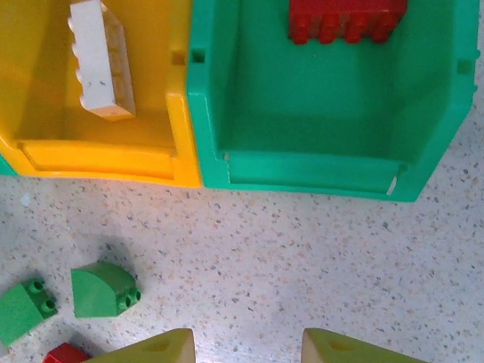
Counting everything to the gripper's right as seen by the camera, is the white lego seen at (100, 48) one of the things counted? No
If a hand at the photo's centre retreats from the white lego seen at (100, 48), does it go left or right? Right
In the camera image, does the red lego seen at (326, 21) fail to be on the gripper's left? Yes
